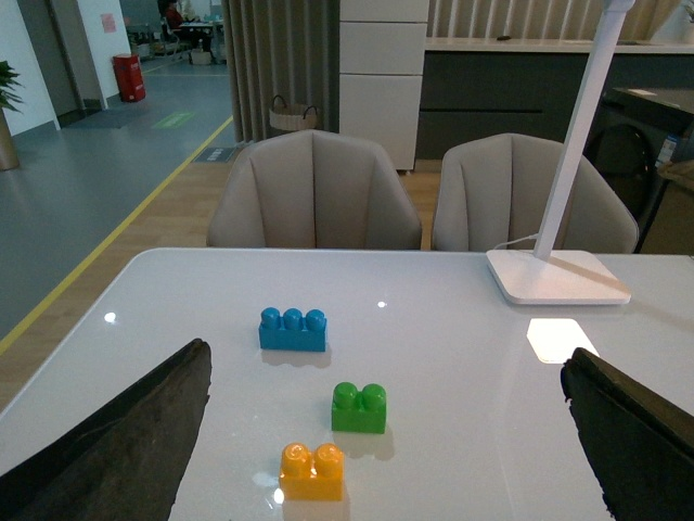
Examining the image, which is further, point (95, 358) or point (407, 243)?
point (407, 243)

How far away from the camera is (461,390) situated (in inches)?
22.44

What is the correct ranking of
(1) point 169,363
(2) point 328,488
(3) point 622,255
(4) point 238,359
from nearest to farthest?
(1) point 169,363
(2) point 328,488
(4) point 238,359
(3) point 622,255

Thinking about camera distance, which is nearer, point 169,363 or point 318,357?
point 169,363

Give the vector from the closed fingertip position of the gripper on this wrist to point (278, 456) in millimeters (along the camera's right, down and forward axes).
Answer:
(-85, 192, 382)

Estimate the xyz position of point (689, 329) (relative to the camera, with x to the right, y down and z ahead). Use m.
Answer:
(0.559, 0.103, 0.698)

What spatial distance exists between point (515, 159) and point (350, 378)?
2.318ft

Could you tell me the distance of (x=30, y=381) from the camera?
0.58 meters

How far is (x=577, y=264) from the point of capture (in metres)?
0.82

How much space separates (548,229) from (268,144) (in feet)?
2.00

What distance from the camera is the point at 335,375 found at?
0.60 m

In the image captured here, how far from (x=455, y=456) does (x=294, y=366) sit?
0.24 meters

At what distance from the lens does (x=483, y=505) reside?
438mm

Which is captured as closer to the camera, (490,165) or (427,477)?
(427,477)

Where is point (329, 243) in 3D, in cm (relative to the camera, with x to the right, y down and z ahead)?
(-4.0, -5.3, 102.4)

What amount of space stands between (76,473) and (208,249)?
2.942 ft

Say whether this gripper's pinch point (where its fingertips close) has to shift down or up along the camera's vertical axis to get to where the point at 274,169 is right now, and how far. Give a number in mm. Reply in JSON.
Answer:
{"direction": "up", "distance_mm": 235}

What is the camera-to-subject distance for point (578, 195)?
982 millimetres

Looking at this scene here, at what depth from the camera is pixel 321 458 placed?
1.370 ft

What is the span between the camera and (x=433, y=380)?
0.59 m

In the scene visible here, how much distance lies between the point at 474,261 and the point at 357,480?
0.54 m

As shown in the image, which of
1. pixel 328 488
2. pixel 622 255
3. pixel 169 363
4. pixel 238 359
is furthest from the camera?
pixel 622 255

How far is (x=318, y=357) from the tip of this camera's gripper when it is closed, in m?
0.54

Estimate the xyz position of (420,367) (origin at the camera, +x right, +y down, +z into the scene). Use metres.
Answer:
(0.105, 0.143, 0.610)

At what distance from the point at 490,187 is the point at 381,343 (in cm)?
53.3

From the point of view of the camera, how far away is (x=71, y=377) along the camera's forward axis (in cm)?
59.1

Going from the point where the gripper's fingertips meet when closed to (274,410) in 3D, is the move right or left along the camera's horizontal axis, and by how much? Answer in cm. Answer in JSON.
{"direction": "left", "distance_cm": 9.8}
